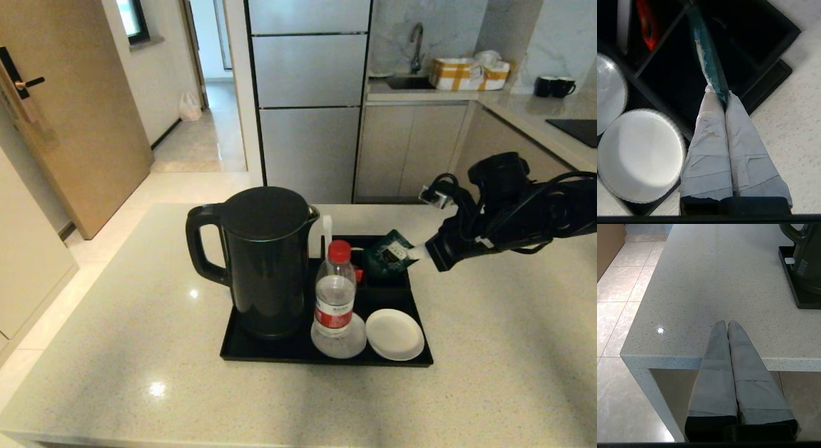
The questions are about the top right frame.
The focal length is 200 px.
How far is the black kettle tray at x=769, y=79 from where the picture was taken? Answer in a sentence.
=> I'd estimate 24.2 cm.
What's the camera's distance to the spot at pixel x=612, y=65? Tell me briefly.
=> Close to 23.1 cm.
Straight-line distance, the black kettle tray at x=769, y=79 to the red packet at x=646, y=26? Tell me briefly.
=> Close to 15.0 cm.
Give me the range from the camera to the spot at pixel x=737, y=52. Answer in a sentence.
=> The camera is 24.1 cm from the spot at pixel x=737, y=52.
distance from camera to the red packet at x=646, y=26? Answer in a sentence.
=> That's 19.1 cm.
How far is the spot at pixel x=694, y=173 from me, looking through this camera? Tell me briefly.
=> 7.5 cm, roughly.
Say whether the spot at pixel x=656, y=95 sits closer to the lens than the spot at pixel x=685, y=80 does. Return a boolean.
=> true
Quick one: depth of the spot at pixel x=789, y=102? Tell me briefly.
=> Approximately 24.1 cm.
